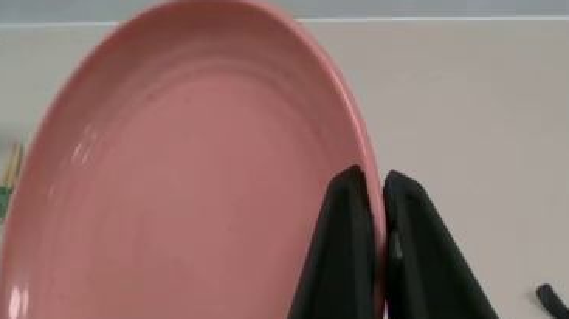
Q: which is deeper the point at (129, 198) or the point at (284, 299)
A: The point at (129, 198)
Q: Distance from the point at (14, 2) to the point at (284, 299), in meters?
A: 1.293 metres
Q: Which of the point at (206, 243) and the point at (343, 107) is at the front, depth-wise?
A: The point at (343, 107)
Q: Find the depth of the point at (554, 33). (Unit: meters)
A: 0.645 metres
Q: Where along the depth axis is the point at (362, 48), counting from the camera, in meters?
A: 0.727 metres
